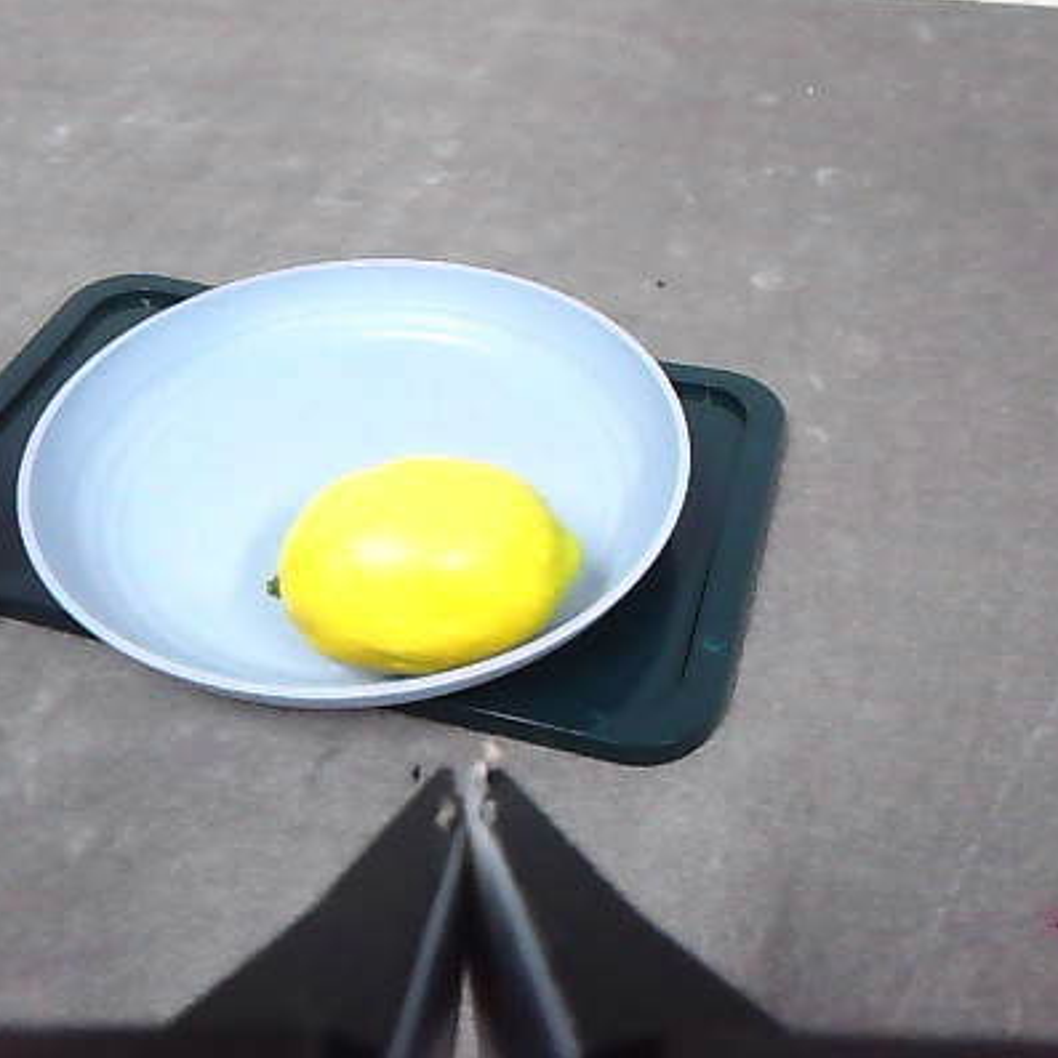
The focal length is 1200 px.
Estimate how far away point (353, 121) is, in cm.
55.9
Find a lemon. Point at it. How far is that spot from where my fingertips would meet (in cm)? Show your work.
Where the fingertips would meet: pixel (478, 855), depth ≈ 12.3 cm
Lemon: pixel (427, 563), depth ≈ 29.2 cm
Forward = object depth - fingertip depth = 29.2 - 12.3 = 16.9 cm
Right of the fingertips ≈ -1.1 cm
Down from the fingertips ≈ -3.0 cm
Total distance = √(forward² + right² + down²) = √(16.9² + (-1.1)² + (-3.0)²) = 17.2 cm
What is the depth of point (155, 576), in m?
0.351
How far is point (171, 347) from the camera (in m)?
0.400
